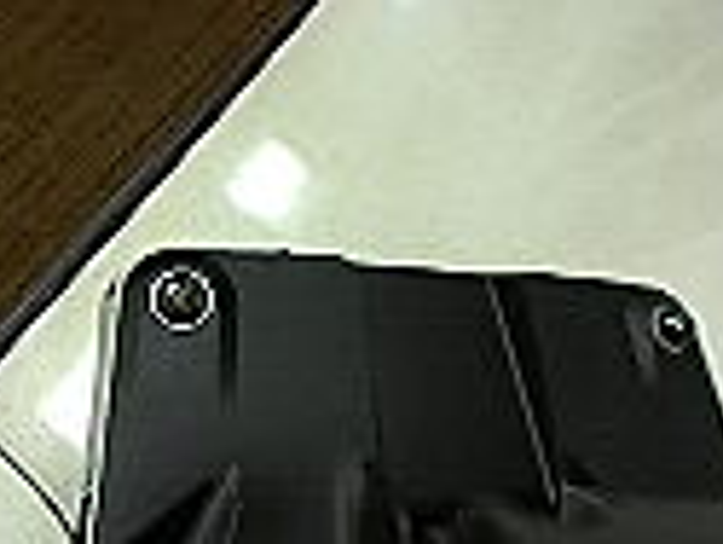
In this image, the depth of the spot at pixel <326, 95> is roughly 91.7 cm.
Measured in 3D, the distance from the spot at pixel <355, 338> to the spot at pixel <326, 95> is 54.9 cm.
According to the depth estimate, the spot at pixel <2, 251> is 64.8 cm from the camera.
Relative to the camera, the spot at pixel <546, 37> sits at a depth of 119.5 cm.
